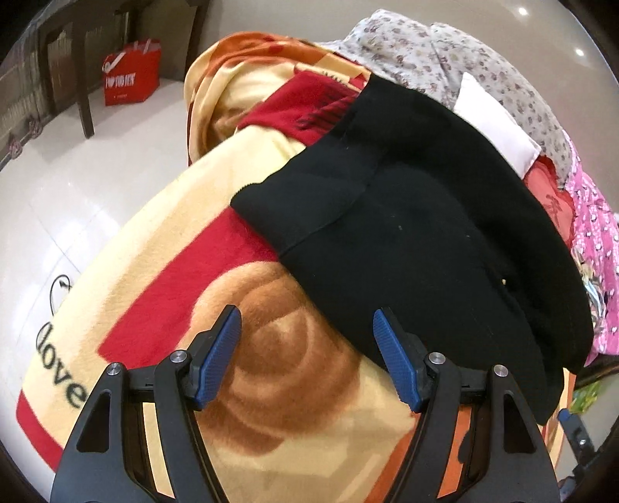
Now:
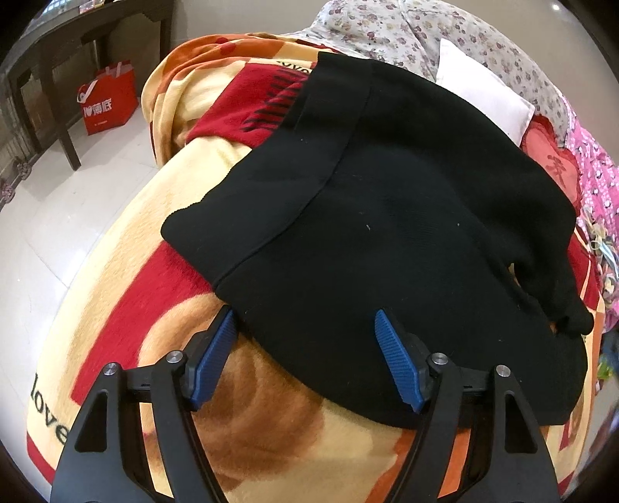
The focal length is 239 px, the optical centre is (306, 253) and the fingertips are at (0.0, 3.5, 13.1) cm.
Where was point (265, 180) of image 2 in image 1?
[317, 174]
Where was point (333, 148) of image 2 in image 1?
[372, 158]
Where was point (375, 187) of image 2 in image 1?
[404, 197]
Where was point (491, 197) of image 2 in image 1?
[492, 220]
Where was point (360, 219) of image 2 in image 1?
[393, 221]
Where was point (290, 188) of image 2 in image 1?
[341, 186]
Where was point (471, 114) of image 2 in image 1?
[485, 147]
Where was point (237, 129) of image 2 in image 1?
[292, 126]
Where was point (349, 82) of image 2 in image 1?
[392, 107]
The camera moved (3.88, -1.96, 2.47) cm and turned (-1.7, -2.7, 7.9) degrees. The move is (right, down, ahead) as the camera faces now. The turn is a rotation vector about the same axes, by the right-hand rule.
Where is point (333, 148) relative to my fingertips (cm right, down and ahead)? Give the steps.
In image 1: (372, 158)
Lens distortion: too large to triangulate
Depth ≈ 18.4 cm
Right of the camera ≈ 2.2 cm
Down from the camera ≈ -8.7 cm
From the fingertips = (right, down, depth) - fingertips = (2.2, -8.7, 18.4) - (0.0, 3.5, 13.1) = (2.2, -12.2, 5.3) cm
If I closed now, would that point be between the fingertips? no
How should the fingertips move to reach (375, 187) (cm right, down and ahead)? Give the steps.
In image 1: (404, 197)
Lens distortion: too large to triangulate
Depth ≈ 16.8 cm
Right of the camera ≈ 5.1 cm
Down from the camera ≈ -4.9 cm
From the fingertips = (right, down, depth) - fingertips = (5.1, -4.9, 16.8) - (0.0, 3.5, 13.1) = (5.1, -8.4, 3.7) cm
If I closed now, would that point be between the fingertips? no
